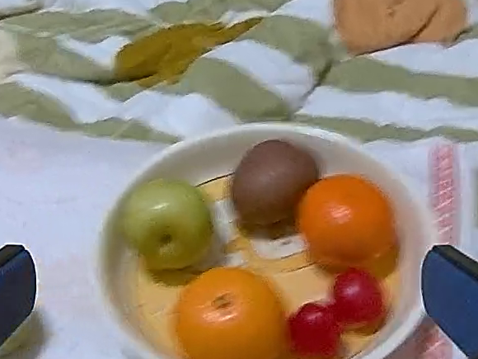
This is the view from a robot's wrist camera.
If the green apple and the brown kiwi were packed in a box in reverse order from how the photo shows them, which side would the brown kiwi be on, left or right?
Left

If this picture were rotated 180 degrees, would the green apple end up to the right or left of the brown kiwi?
Right

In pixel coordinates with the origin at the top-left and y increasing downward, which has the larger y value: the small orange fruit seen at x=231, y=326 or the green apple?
The small orange fruit

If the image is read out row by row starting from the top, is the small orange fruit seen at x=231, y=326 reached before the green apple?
No

